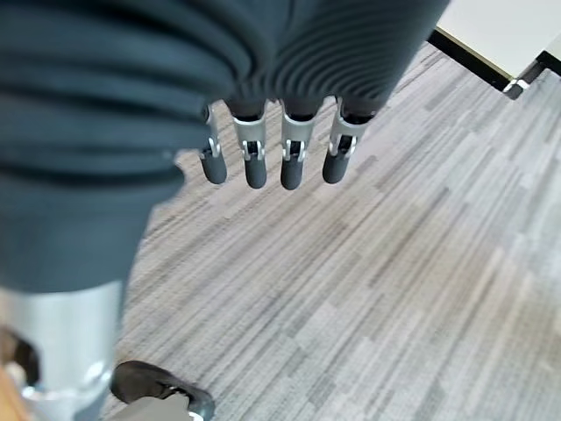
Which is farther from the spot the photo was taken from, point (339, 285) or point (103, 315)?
Point (339, 285).
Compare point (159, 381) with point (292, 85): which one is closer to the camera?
Point (292, 85).
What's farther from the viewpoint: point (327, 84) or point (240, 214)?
Point (240, 214).
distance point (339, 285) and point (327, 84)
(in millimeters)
604 mm.
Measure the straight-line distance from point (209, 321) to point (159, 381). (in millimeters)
133 mm.
